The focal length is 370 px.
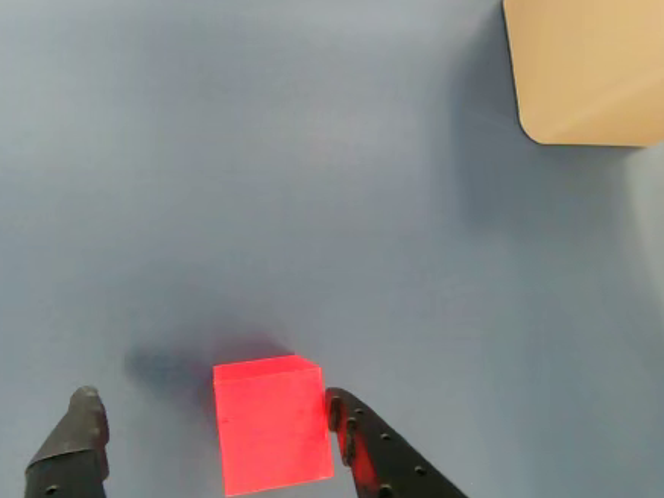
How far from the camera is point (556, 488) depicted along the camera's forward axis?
0.194 m

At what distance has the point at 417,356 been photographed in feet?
0.582

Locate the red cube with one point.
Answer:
(272,424)

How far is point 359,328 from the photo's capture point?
170 mm

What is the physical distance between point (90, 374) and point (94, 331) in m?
0.017

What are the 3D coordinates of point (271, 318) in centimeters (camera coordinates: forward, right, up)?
(15.8, -2.6, -3.0)

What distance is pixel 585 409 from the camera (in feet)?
0.666

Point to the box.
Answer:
[635,32]

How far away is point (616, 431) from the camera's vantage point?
208mm

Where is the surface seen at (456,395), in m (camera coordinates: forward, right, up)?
(0.182, 0.056, -0.069)

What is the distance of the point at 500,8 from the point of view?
8.10 inches

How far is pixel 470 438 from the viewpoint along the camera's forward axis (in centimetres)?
18.2

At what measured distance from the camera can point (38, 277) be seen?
12.9 cm
